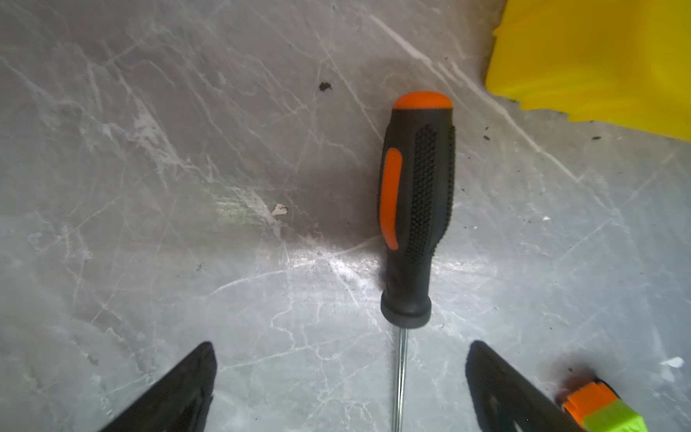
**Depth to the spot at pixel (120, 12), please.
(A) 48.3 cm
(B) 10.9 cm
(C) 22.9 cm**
(B)

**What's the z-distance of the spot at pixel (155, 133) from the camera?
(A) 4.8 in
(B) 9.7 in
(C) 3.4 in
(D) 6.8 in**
(A)

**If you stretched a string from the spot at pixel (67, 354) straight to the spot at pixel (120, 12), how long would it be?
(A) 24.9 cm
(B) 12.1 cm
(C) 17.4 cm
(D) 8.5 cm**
(C)

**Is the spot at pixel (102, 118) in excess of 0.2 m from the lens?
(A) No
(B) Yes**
(A)

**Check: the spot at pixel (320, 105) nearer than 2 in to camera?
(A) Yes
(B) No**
(B)

